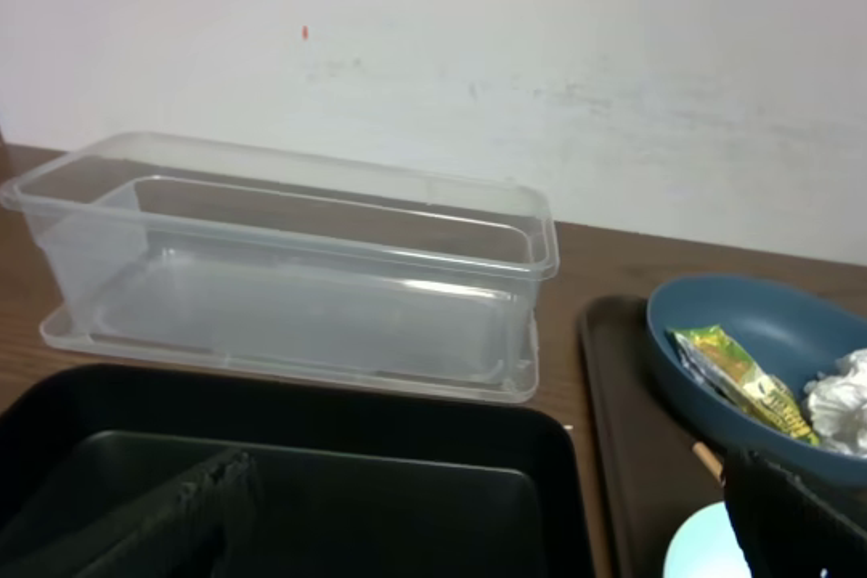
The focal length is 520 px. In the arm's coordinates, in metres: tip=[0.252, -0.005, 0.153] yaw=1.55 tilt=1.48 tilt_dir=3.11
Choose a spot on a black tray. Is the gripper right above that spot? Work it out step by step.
Black tray: at (423, 487)
Going straight down, the gripper lands: below the picture
Offset right in the picture ≈ -0.009 m
Offset up in the picture ≈ 0.124 m
Picture right, in the arm's axes = (cos(yaw), sin(yaw)) = (cos(1.55), sin(1.55)) = (0.021, 1.000)
Picture up, in the arm's axes = (-sin(yaw), cos(yaw)) = (-1.000, 0.021)
Move = offset right * picture right + offset up * picture up = -0.009 * (0.021, 1.000) + 0.124 * (-1.000, 0.021) = (-0.124, -0.006) m
Goal = tip + move = (0.252, -0.005) + (-0.124, -0.006) = (0.128, -0.011) m
Length of the move = sqrt((-0.124)^2 + (-0.006)^2) = 0.124 m
Lined up (within 0.02 m)? 0.124 >= 0.02, so no
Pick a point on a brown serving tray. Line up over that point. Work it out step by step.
Brown serving tray: at (657, 480)
Going straight down, the gripper lands: below the picture
Offset right in the picture ≈ 0.129 m
Offset up in the picture ≈ 0.144 m
Picture right, in the arm's axes = (cos(yaw), sin(yaw)) = (cos(1.55), sin(1.55)) = (0.021, 1.000)
Picture up, in the arm's axes = (-sin(yaw), cos(yaw)) = (-1.000, 0.021)
Move = offset right * picture right + offset up * picture up = 0.129 * (0.021, 1.000) + 0.144 * (-1.000, 0.021) = (-0.141, 0.132) m
Goal = tip + move = (0.252, -0.005) + (-0.141, 0.132) = (0.111, 0.127) m
Length of the move = sqrt((-0.141)^2 + 0.132^2) = 0.193 m
Lined up before moving (within 0.02 m)? 0.193 >= 0.02, so no
